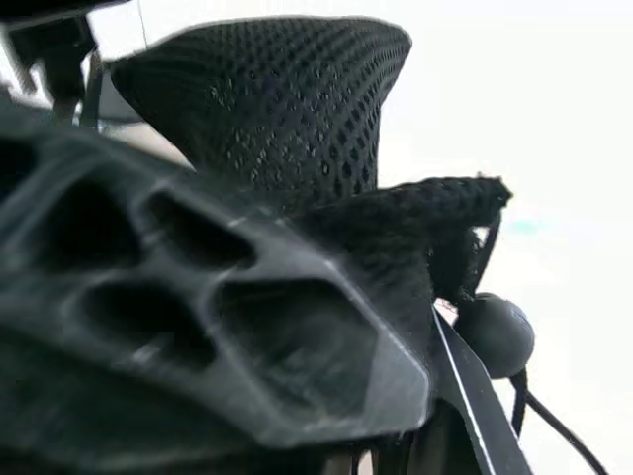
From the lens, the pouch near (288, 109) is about 7 centimetres away.
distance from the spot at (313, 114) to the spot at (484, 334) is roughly 8 centimetres
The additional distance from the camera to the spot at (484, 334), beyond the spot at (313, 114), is 4 centimetres.
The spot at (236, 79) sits 7 centimetres from the camera.
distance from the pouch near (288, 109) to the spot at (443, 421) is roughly 6 centimetres
